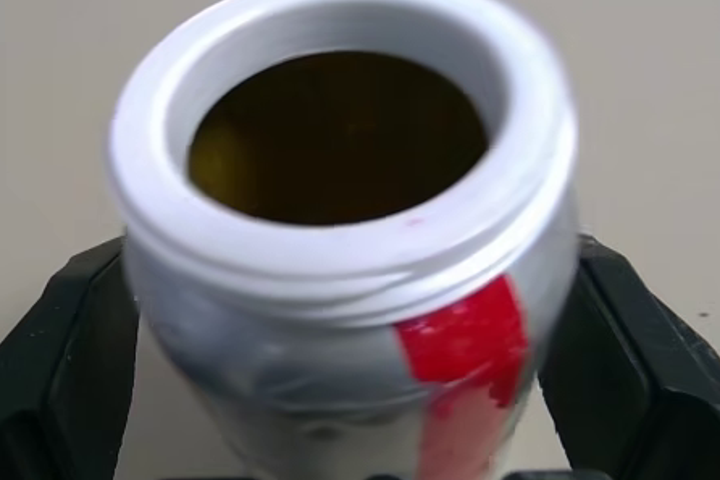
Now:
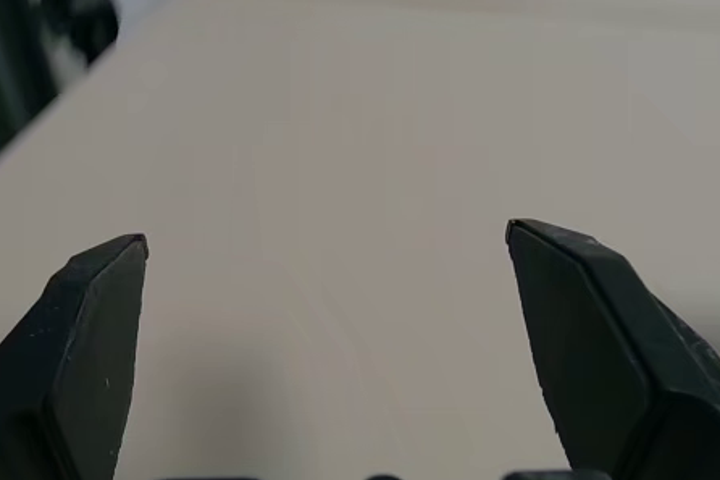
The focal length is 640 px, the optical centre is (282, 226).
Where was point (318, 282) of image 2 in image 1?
out of view
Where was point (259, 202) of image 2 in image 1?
out of view
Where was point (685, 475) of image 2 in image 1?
on the gripper
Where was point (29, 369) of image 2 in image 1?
on the gripper
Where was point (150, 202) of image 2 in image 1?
out of view
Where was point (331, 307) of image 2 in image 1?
out of view
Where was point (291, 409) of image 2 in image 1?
out of view
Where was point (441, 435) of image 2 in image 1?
out of view
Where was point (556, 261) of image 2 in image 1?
on the gripper
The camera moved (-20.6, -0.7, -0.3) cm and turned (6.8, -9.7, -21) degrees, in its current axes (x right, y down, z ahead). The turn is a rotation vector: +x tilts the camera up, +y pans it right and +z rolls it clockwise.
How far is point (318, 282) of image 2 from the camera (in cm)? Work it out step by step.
Same point in image 1: out of view, so can't triangulate
Estimated depth: about 24.4 cm
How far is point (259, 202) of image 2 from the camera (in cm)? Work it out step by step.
Same point in image 1: out of view, so can't triangulate
Estimated depth: about 28.3 cm
